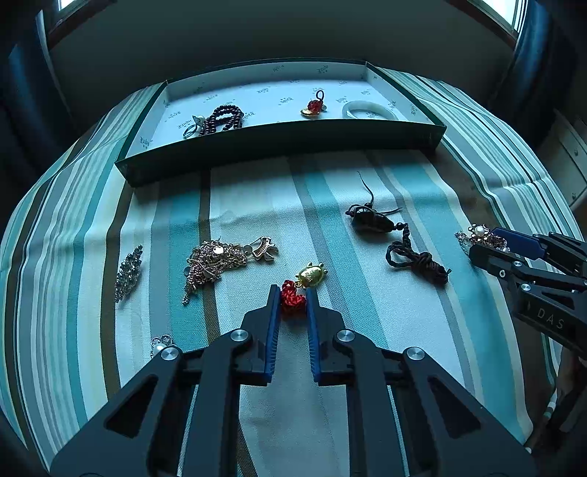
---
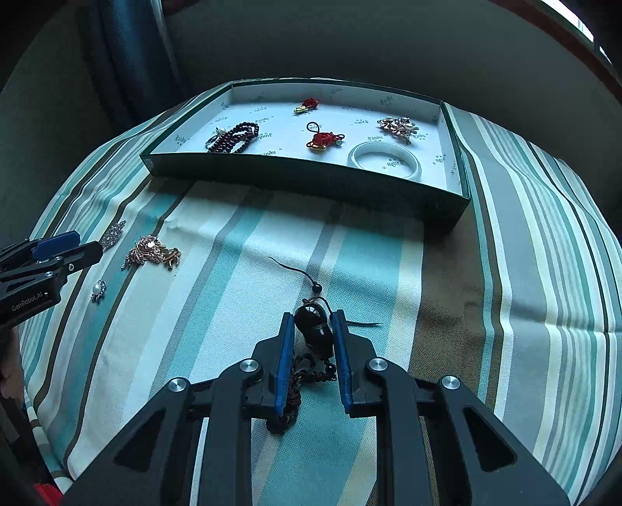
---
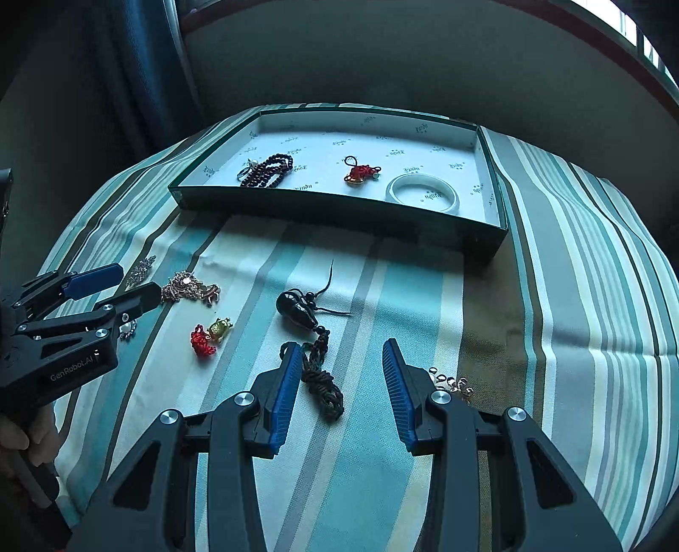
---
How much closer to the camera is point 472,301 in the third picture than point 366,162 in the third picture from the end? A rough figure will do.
1 in
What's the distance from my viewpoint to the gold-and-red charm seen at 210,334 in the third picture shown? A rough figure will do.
6 in
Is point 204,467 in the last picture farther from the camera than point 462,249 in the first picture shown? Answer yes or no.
no
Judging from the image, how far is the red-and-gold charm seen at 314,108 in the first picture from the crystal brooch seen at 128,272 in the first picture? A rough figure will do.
9 in
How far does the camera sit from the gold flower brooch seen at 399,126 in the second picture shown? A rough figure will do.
9 in
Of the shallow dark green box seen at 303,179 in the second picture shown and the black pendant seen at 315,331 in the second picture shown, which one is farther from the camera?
the shallow dark green box
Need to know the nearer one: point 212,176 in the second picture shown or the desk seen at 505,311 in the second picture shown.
the desk seen at 505,311 in the second picture shown
